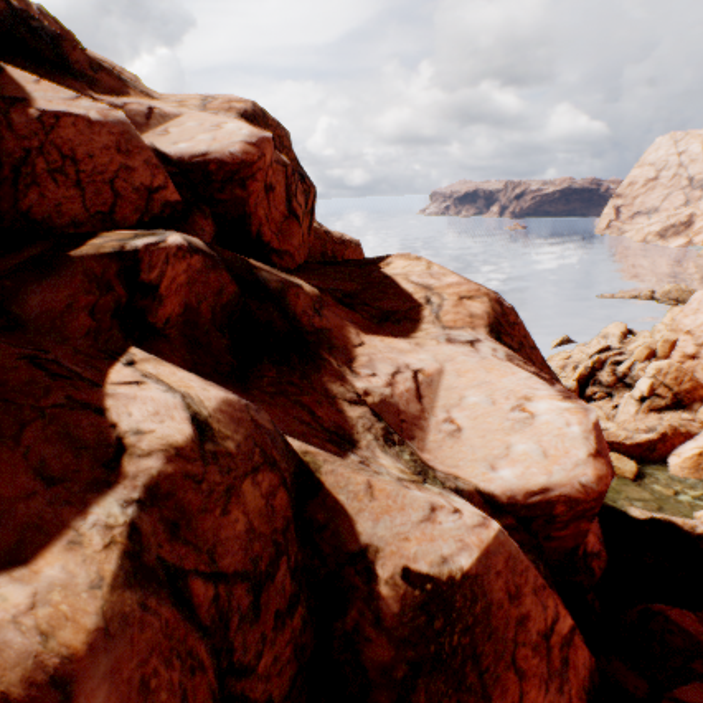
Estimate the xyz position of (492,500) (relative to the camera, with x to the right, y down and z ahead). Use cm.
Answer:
(355, 384, 1382)

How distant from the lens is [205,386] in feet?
33.3

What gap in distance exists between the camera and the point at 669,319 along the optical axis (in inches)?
1858

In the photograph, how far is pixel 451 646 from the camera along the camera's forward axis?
9.59 meters

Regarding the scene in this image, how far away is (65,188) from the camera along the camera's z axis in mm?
14447

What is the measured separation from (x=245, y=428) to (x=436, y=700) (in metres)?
5.88

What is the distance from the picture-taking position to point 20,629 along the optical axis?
487cm

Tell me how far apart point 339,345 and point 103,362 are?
26.8 feet

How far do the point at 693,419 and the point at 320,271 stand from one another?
2902 centimetres

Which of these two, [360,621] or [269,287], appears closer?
[360,621]

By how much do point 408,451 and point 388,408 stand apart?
72.2 inches

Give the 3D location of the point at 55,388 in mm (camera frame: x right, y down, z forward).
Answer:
(-5131, 643, 8710)

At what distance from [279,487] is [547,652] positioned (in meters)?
6.61

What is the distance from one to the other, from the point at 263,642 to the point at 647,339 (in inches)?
1833

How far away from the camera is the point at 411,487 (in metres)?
11.6

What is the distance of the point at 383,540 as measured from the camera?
10293 mm

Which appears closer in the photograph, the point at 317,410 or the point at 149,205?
the point at 317,410

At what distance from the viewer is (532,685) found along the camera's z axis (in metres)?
10.7

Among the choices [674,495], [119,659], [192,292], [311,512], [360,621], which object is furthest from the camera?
[674,495]

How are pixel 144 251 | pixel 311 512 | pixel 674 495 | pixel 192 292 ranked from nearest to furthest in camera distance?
pixel 311 512 → pixel 144 251 → pixel 192 292 → pixel 674 495

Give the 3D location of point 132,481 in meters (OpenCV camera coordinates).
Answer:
(-3.27, 1.93, 7.58)

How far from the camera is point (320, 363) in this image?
15353mm

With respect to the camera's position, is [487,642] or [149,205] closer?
[487,642]
